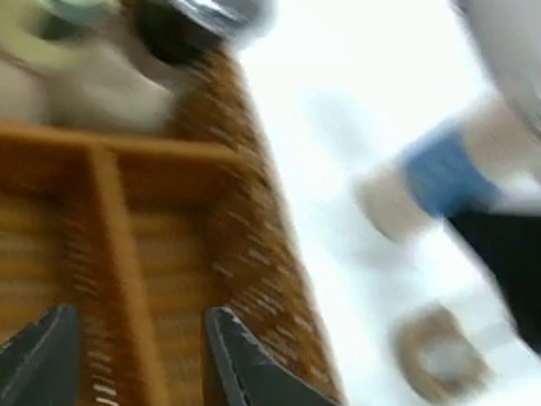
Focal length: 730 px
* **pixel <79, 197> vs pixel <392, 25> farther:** Pixel <392, 25>
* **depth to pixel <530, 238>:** 11.4 inches
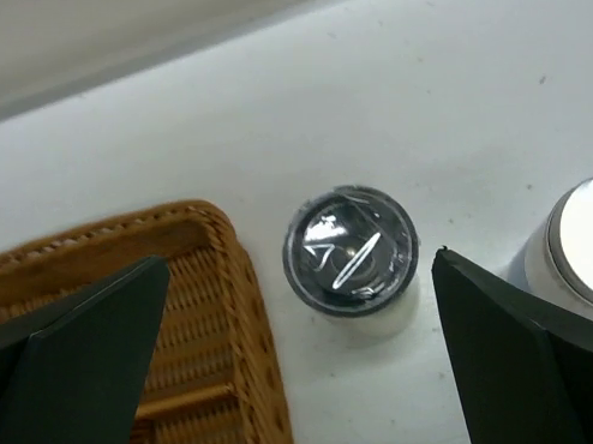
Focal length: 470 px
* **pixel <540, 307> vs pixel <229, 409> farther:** Pixel <229, 409>
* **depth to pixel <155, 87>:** 17.5 inches
